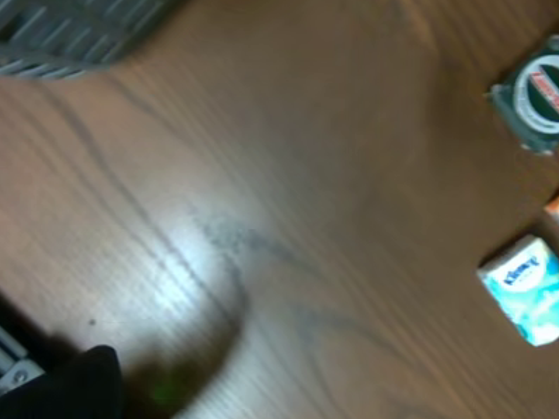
- Could you work out how far sideways the hand needs to shift to line up with the round packet at (548,93) (centimeters)? A rough figure will do.
= right by 15
- Would the gripper still be short of the round packet at (548,93) after advancing 11 cm in the direction it points?
= Yes
